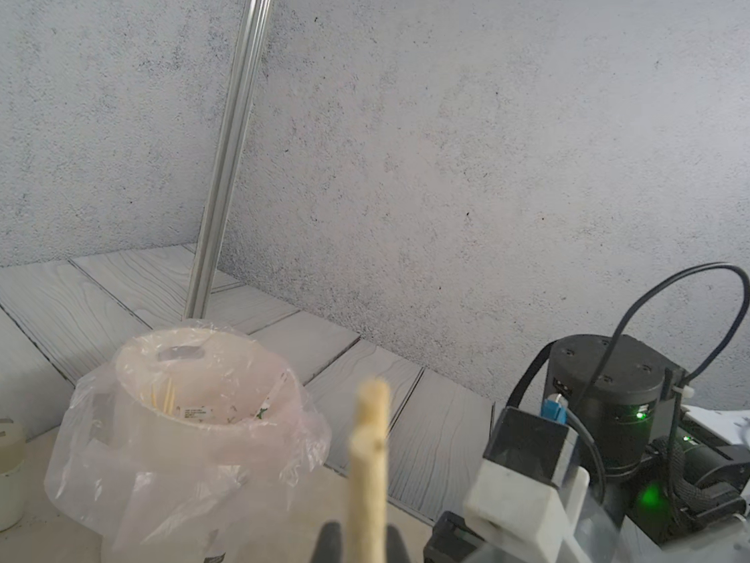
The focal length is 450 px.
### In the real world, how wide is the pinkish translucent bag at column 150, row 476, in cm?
About 22.8 cm across.

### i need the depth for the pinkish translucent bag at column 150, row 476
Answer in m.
Estimated at 0.374 m.

